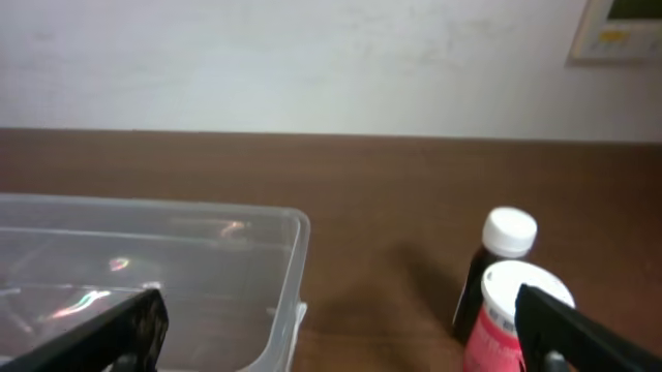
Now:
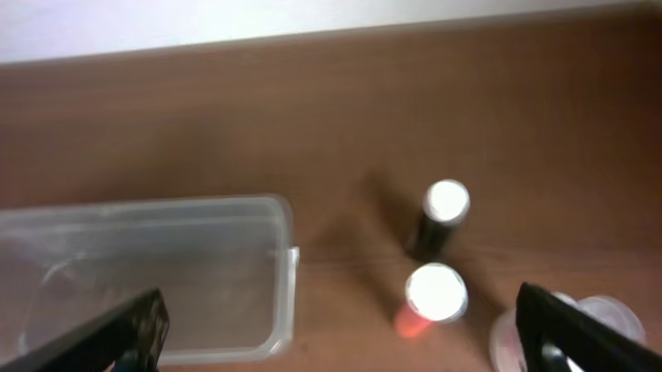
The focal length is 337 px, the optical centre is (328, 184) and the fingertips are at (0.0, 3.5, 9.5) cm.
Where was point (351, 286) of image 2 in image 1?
[375, 366]
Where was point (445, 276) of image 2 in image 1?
[540, 274]
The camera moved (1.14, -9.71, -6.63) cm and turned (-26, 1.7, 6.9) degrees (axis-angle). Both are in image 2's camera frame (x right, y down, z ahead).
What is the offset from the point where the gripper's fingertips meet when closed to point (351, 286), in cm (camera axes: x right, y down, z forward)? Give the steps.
Same point in image 1: (375, 366)
Lens distortion: small
Without the rotation = (375, 366) rotated by (26, -1.7, -6.9) degrees = (370, 193)
Disparity in y = 193 − 286 = -93 px
Pixels from centre = 193 − 184 = 9 px
Depth = (focal length × move down − pixels from centre × move ahead) ÷ disparity = (337 × (-9.71) − 9 × (-6.63)) ÷ (-93) = (-3272.27 − (-59.67)) ÷ (-93) = -3212.6 ÷ (-93) = 34.5 cm
Right of the camera = (x − centre x) × depth ÷ focal length = (351 − 328) × 34.5 ÷ 337 = 2.4 cm
Down from the camera = (y − centre y) × depth ÷ focal length = (286 − 184) × 34.5 ÷ 337 = 10.4 cm
From the fingertips = (right, down, depth) − fingertips = (2.4, 10.4, 34.5) − (0.0, 3.5, 9.5) = (2.4, 6.9, 25.0) cm
Is that point where the fingertips would close? no
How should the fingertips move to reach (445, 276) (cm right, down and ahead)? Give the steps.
Same point in image 1: (540, 274)
Lens distortion: small
Without the rotation = (540, 274) rotated by (26, -1.7, -6.9) degrees = (526, 93)
Disparity in y = 93 − 276 = -183 px
Pixels from centre = 93 − 184 = -91 px
Depth = (focal length × move down − pixels from centre × move ahead) ÷ disparity = (337 × (-9.71) − (-91) × (-6.63)) ÷ (-183) = (-3272.27 − 603.33) ÷ (-183) = -3875.6 ÷ (-183) = 21.2 cm
Right of the camera = (x − centre x) × depth ÷ focal length = (445 − 328) × 21.2 ÷ 337 = 7.4 cm
Down from the camera = (y − centre y) × depth ÷ focal length = (276 − 184) × 21.2 ÷ 337 = 5.8 cm
From the fingertips = (right, down, depth) − fingertips = (7.4, 5.8, 21.2) − (0.0, 3.5, 9.5) = (7.4, 2.3, 11.7) cm
Is that point where the fingertips would close? no
